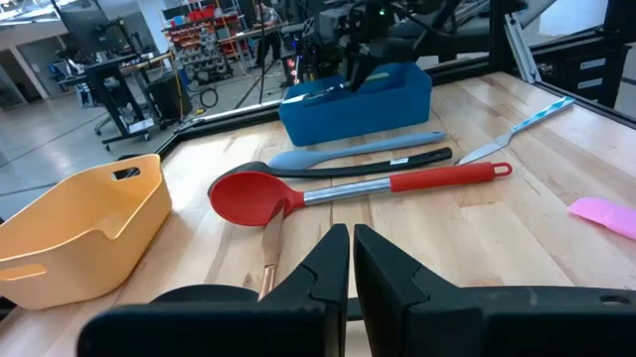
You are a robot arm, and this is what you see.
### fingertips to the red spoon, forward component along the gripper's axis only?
257 mm

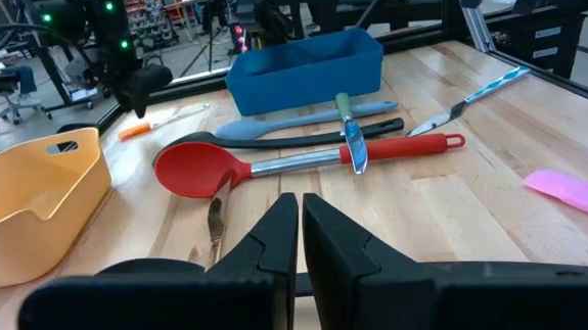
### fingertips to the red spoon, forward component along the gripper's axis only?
256 mm

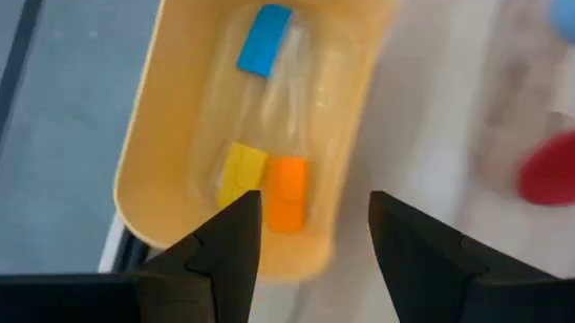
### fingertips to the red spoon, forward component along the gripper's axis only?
109 mm

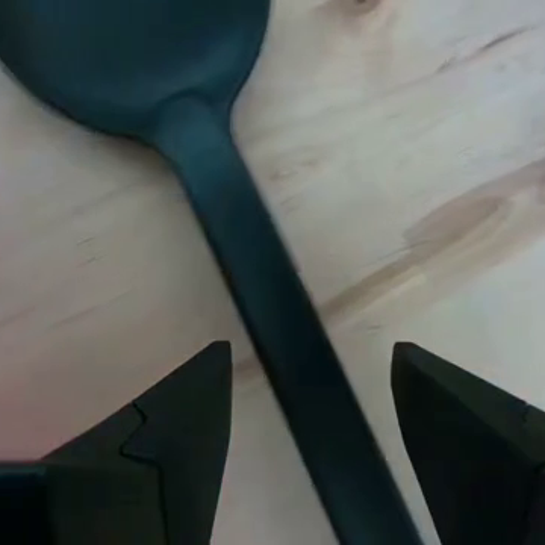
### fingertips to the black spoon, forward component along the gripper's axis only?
35 mm

